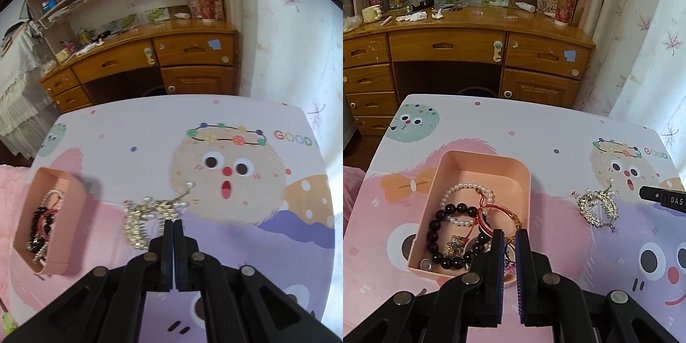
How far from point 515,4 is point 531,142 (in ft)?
3.532

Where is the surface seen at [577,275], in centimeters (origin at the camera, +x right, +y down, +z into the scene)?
(8.8, 14.1, 26.6)

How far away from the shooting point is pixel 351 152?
1.062 m

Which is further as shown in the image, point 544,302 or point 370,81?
point 370,81

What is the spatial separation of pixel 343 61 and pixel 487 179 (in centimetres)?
99.7

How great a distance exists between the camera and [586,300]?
0.069m

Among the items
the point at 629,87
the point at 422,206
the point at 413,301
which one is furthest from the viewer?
the point at 629,87

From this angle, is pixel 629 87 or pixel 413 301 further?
pixel 629 87

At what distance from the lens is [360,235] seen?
0.810ft

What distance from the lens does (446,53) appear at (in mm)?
759

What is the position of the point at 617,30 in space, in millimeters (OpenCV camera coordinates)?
(358, -488, 577)

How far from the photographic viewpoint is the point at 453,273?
0.770ft

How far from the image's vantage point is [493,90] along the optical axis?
4.028 ft

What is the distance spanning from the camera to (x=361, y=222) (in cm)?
26.0

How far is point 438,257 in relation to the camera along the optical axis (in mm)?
240

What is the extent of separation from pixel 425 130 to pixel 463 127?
74 mm

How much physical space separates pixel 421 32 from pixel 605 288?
37.65 inches

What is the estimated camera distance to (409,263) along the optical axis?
20.2 cm

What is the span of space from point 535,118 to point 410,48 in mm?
669

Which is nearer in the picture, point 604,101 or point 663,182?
point 663,182

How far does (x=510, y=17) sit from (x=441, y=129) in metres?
0.727

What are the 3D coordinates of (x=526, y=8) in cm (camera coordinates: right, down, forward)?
(7.6, -88.0, 93.5)

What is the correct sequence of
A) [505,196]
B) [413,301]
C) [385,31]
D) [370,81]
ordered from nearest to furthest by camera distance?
[413,301]
[505,196]
[385,31]
[370,81]
